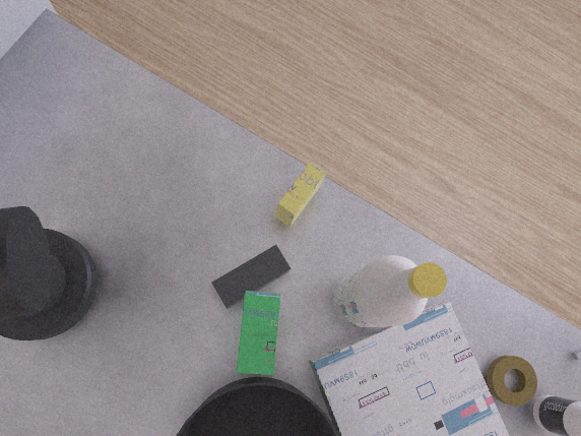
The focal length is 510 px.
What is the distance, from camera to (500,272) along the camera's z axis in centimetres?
167.6

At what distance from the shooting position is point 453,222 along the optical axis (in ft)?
5.58

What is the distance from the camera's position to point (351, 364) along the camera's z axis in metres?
0.65

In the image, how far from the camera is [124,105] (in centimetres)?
76.6

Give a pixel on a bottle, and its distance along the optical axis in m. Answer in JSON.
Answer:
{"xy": [574, 420], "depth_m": 0.625}

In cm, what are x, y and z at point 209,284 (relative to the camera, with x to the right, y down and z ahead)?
(-11.1, 9.1, 72.0)

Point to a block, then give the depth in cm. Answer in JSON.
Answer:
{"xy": [251, 275], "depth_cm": 68.8}

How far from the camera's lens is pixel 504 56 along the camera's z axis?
185.7 cm

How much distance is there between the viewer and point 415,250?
0.75 m

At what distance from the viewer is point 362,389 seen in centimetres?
64.8

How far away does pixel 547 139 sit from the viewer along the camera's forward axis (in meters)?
1.80

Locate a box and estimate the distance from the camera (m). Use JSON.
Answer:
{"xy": [258, 332], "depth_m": 0.537}

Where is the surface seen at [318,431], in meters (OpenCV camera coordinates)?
(0.038, 0.283, 0.684)

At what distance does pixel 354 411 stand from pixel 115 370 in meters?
0.32

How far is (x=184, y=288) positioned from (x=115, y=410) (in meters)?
0.17
